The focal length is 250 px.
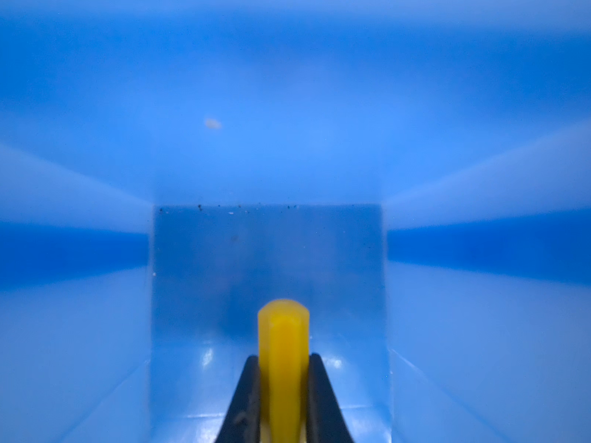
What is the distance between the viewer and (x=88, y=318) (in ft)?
0.278

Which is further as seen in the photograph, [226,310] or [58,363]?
[226,310]

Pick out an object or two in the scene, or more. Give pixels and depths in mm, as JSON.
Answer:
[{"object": "yellow handle", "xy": [283, 337], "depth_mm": 80}]

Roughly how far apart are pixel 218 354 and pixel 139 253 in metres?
0.065

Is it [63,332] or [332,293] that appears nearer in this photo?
[63,332]

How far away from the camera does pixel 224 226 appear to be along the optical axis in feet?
0.447

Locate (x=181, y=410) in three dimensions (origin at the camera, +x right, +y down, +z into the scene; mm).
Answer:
(-61, 94, 127)

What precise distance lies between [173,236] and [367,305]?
0.372 ft

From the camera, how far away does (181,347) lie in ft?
0.425

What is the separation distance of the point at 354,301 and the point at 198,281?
86 millimetres

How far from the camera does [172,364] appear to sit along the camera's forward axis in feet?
0.421

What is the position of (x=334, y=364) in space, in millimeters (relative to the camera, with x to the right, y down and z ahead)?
(21, 74, 137)

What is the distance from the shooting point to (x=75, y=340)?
3.09 inches

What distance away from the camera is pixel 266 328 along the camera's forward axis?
0.082 m

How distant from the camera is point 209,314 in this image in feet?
0.434

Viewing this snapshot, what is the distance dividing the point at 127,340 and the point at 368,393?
126 millimetres

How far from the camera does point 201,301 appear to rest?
0.434 feet

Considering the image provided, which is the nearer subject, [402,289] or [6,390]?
[6,390]
